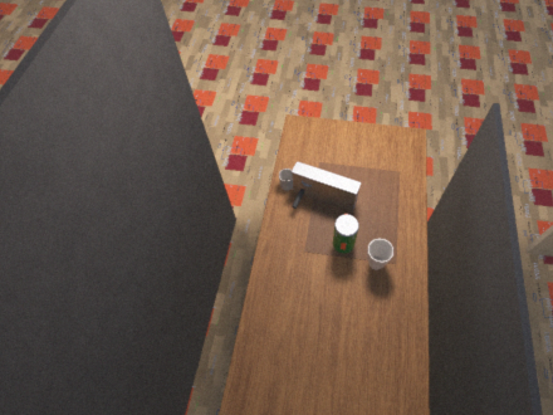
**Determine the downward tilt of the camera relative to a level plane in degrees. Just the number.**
60

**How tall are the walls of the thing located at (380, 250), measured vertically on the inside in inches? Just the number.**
3.4

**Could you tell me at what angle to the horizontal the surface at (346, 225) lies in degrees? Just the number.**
1

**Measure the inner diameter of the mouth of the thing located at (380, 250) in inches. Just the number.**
2.5

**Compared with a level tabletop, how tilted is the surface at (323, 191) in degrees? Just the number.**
90

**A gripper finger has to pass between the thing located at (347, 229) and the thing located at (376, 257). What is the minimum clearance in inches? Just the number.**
1.7

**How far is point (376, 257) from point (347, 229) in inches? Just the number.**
6.0

